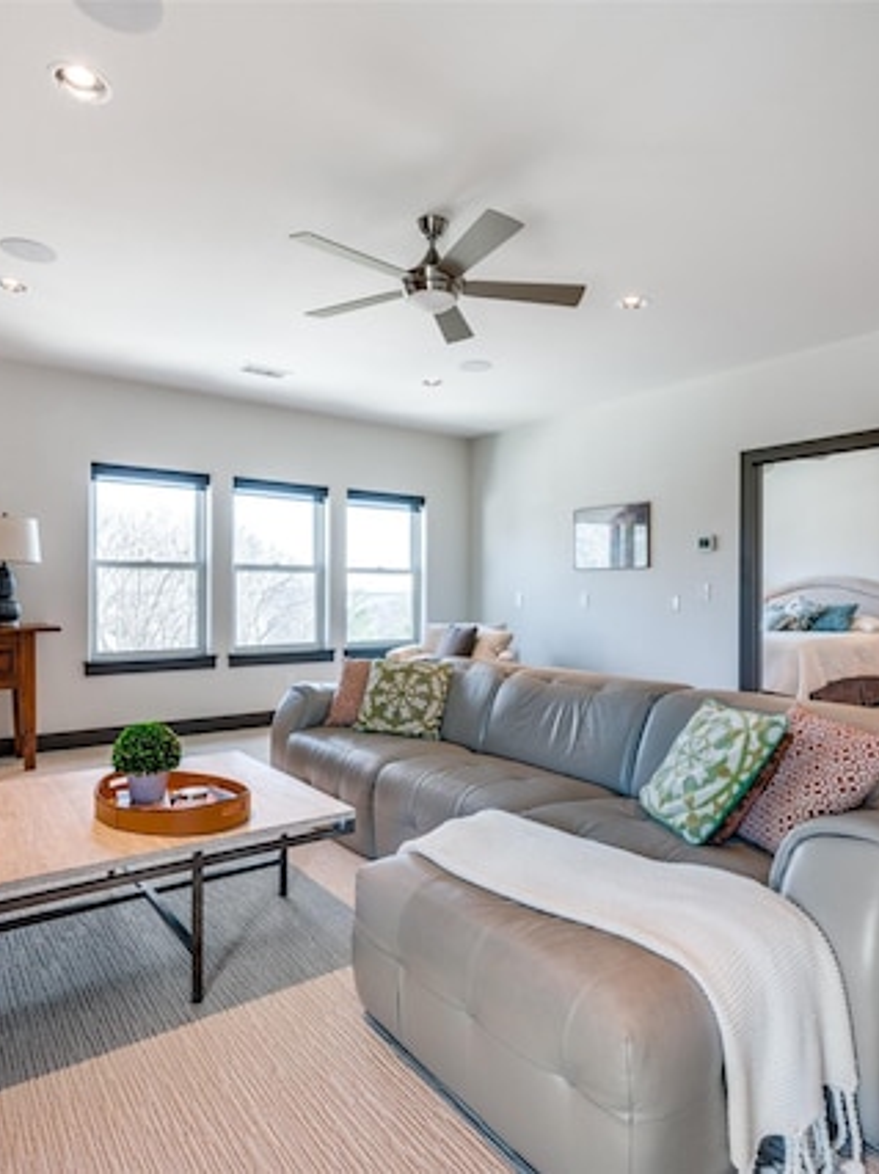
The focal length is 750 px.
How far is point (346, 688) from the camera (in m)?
3.896
